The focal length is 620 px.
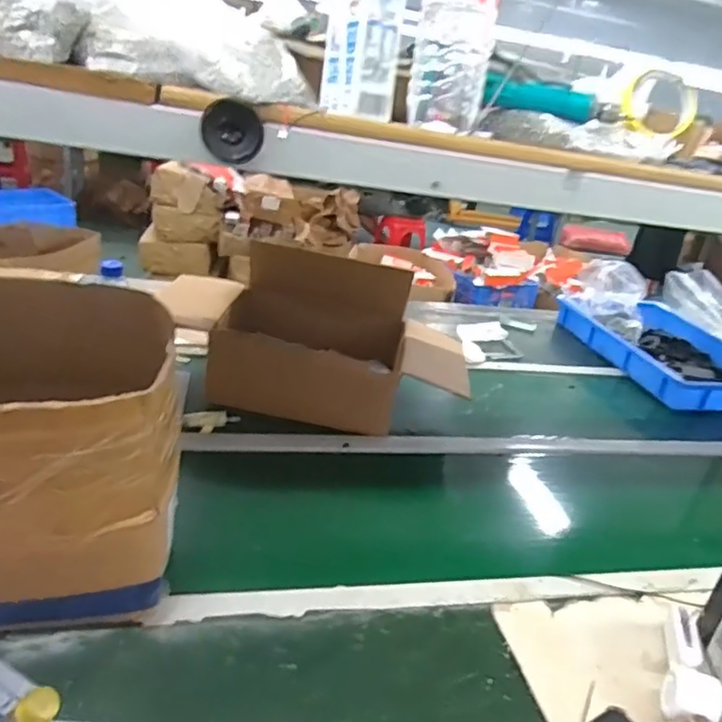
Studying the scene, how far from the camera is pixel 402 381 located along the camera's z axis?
1097 mm

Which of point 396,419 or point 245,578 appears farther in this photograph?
point 396,419

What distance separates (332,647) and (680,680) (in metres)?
0.382

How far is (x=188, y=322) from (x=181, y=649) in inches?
22.40

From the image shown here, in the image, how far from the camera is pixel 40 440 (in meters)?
0.541

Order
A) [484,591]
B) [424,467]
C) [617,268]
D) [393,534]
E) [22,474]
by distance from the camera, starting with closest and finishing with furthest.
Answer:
[22,474] < [484,591] < [393,534] < [424,467] < [617,268]

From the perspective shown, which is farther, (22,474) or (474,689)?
(474,689)

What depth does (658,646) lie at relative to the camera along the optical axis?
0.768m

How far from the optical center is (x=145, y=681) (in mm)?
623

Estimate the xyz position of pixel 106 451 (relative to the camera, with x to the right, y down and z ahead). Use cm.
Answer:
(-22.8, 8.1, 55.8)

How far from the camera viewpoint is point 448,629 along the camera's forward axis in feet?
2.461

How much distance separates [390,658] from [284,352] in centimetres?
53.3

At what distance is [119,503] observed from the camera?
1.963ft

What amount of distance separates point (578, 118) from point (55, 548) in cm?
72.7

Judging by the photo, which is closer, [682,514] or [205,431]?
[205,431]

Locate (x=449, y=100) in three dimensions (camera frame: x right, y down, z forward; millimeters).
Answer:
(81, -239, 572)

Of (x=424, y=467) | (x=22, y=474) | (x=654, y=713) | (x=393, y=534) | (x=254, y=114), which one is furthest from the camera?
(x=424, y=467)

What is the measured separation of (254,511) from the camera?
0.959m

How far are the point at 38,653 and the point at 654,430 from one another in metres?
1.341

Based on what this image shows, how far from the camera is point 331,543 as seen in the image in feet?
3.184

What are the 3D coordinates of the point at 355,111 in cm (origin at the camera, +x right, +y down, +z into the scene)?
(-0.5, -21.9, 54.8)

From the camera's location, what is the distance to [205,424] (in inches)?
41.16

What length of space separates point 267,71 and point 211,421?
2.130 feet
